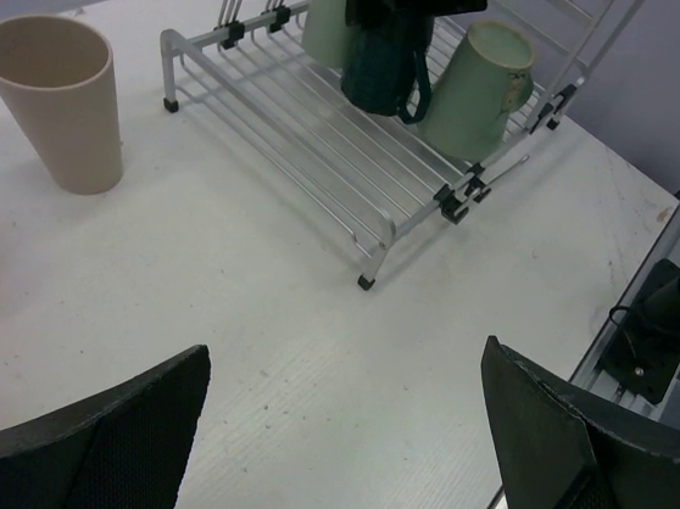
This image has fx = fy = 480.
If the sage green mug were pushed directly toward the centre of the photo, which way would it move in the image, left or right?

Left

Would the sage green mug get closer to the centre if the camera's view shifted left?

No

